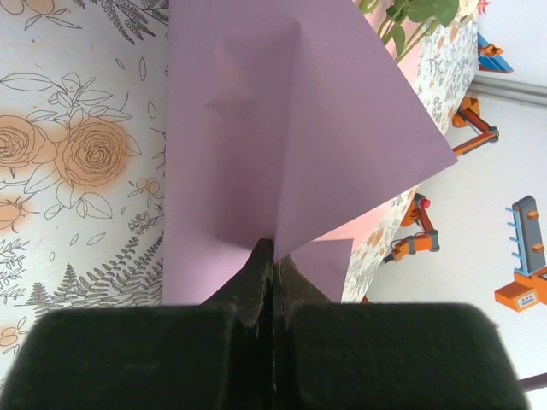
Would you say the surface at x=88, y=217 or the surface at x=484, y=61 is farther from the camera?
the surface at x=484, y=61
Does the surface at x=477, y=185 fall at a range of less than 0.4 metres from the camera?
no
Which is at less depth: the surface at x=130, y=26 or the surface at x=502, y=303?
the surface at x=130, y=26
